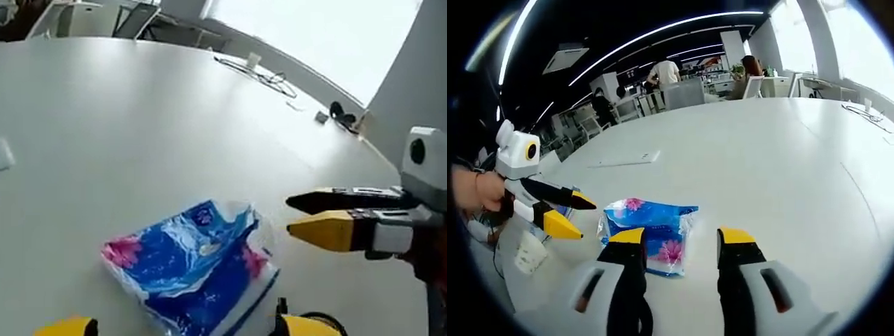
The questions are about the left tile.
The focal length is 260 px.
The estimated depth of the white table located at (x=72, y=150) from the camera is 9.8 inches.
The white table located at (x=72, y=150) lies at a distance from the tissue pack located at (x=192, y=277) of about 7.7 inches.
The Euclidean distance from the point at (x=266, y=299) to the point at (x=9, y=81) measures 20.0 inches.
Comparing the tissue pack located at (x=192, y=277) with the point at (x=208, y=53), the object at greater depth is the point at (x=208, y=53).
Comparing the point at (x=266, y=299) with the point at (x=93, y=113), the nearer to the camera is the point at (x=266, y=299).
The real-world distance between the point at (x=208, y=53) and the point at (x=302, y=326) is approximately 49.5 inches.
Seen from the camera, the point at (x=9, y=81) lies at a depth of 12.4 inches.
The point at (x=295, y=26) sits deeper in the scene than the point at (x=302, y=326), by 72.5 inches.
